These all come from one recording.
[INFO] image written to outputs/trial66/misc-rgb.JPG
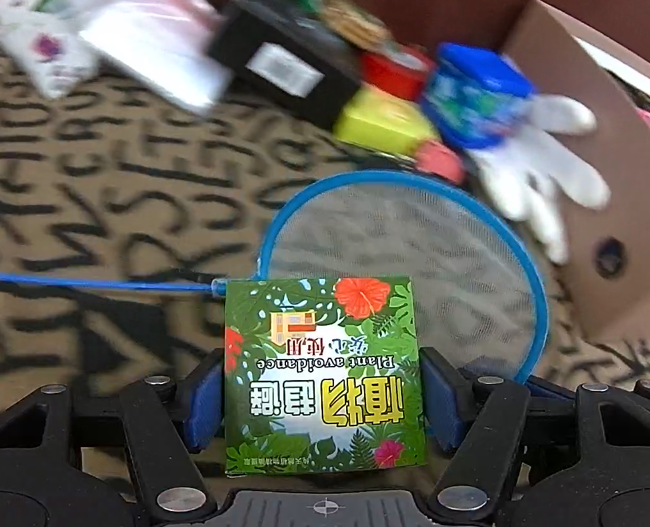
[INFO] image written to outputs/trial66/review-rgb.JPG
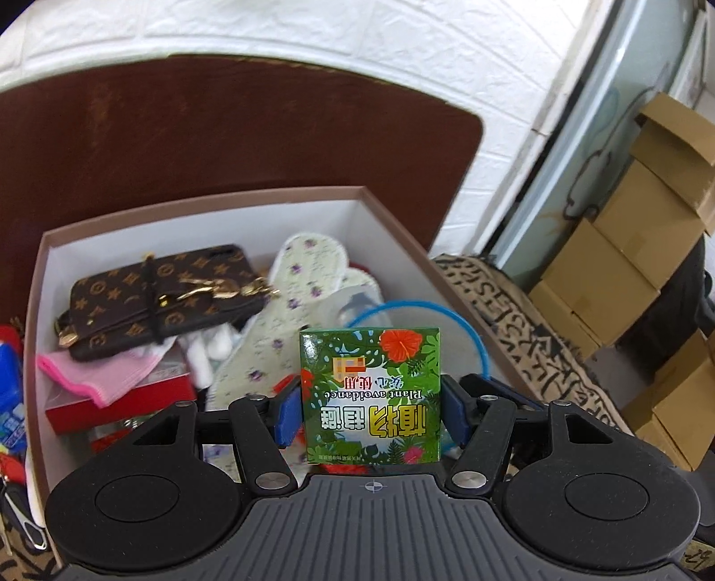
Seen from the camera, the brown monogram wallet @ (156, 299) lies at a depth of 0.178 m.
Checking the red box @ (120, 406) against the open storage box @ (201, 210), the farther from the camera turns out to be the open storage box.
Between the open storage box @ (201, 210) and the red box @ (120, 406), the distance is 0.161 m.
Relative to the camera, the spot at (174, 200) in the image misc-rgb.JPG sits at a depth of 0.227 m.
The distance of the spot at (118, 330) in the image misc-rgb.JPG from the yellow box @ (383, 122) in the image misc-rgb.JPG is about 0.211 m.
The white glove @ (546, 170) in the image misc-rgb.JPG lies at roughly 0.309 m from the camera.
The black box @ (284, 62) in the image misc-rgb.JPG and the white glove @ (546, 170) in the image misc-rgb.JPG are 0.194 m apart.
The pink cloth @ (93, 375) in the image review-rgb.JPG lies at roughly 0.132 m from the camera.
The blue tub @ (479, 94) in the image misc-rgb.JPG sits 0.279 m from the camera.
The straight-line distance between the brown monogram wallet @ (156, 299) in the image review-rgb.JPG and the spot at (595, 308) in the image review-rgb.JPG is 1.153 m.
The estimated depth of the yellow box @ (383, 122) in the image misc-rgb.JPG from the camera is 0.302 m.
